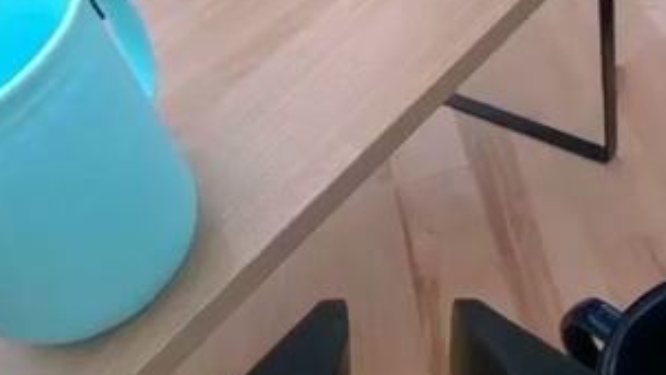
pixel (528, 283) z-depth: 36.5 centimetres.
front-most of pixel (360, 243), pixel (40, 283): Pixel (40, 283).
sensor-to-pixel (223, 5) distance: 34.9 centimetres.
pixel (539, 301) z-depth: 35.6 centimetres.
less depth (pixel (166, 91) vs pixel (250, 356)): Pixel (166, 91).
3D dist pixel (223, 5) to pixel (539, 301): 21.3 centimetres.
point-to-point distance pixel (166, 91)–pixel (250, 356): 15.3 centimetres.
